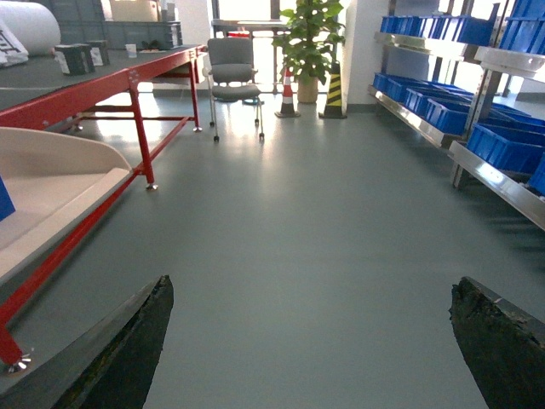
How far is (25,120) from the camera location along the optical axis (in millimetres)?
1207

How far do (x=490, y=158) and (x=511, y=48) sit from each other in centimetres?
55.8

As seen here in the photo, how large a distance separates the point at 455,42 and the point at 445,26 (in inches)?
10.29

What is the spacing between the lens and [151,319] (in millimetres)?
84

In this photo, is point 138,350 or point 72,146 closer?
point 138,350

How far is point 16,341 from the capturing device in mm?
1311

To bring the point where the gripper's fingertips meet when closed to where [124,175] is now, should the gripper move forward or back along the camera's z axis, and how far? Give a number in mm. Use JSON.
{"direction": "forward", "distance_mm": 244}

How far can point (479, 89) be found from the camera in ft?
7.000

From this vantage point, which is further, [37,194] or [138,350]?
[37,194]

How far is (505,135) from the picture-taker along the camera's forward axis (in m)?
2.025

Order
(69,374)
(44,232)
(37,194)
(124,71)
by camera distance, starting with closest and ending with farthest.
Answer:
1. (69,374)
2. (44,232)
3. (37,194)
4. (124,71)

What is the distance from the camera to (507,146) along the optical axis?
1.783 meters

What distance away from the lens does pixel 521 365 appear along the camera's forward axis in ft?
0.237

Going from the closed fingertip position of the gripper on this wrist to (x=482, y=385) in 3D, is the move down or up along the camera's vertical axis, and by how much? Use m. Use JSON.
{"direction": "down", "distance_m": 0.020}

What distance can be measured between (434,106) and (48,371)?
2897 millimetres

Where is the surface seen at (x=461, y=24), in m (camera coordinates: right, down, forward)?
(1.172, -1.206, 2.165)

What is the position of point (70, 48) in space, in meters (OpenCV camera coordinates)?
(-1.014, -0.800, 1.657)

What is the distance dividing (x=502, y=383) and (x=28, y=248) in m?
0.273

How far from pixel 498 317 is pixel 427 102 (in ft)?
9.915

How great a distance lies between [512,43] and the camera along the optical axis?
1.742 meters

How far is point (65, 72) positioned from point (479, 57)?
225.2 centimetres

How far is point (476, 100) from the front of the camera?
2175 mm

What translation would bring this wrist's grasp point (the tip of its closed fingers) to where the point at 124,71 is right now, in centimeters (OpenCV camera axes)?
(-89.2, -83.9, 185.5)

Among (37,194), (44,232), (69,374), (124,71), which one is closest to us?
(69,374)

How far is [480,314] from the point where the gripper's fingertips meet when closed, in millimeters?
45

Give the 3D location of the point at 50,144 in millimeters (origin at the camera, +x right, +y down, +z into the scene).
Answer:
(-228, -68, 340)
